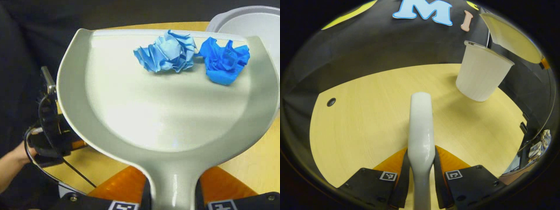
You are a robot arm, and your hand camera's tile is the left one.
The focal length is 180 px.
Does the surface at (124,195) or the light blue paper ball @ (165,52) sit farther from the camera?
My answer is the light blue paper ball @ (165,52).
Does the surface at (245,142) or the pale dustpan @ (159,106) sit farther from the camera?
My answer is the pale dustpan @ (159,106).
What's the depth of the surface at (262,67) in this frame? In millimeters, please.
I'd say 127 mm.
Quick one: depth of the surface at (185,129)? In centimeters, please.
Maybe 13.7 cm.
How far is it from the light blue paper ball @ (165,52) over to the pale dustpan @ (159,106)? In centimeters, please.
Roughly 5.2 cm in a straight line.
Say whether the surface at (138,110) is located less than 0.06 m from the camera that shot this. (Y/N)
N
